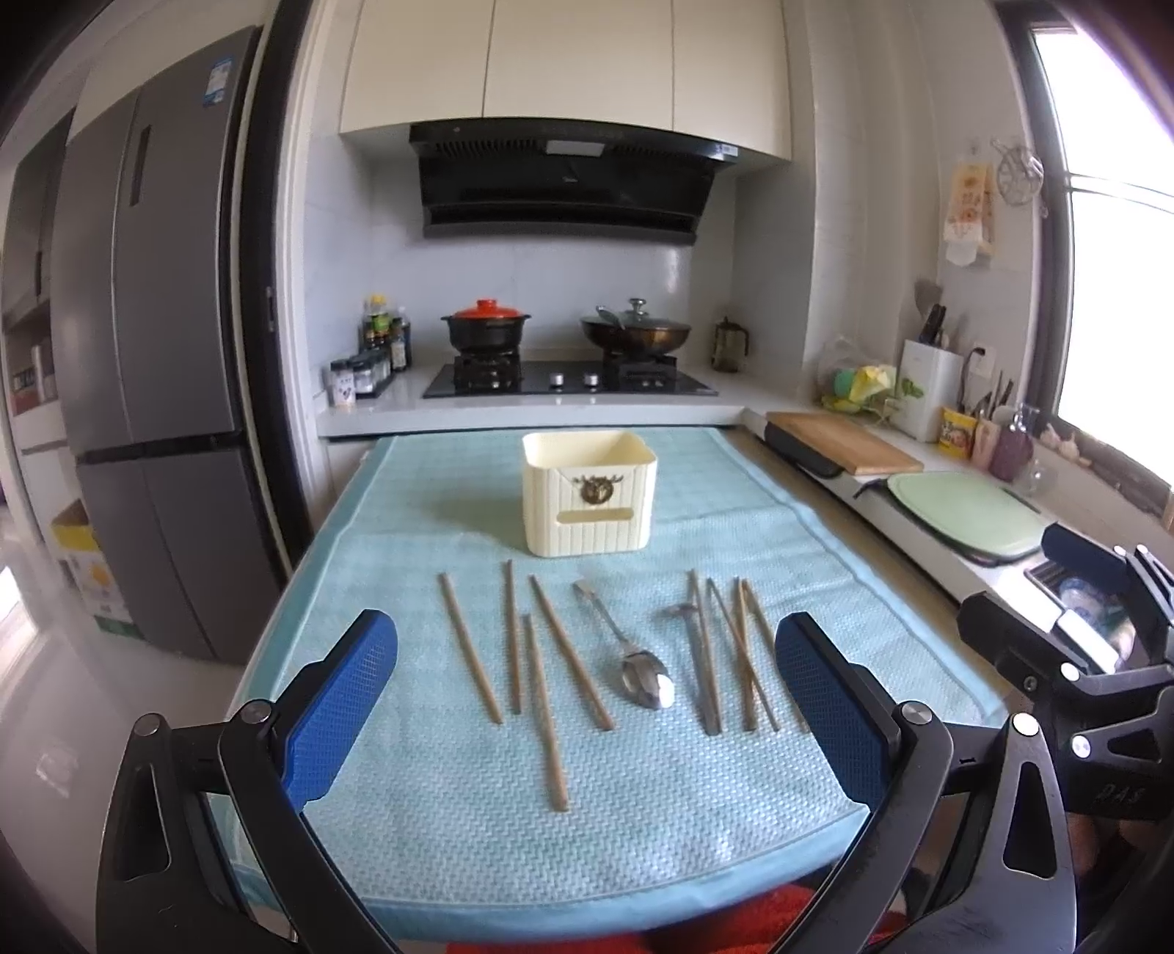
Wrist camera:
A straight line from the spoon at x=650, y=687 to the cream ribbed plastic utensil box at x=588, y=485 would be 0.25 m long.
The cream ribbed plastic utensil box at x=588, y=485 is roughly 0.16 m across.
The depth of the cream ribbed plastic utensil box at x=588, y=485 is 0.53 m.
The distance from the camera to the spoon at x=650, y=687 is 0.37 m.
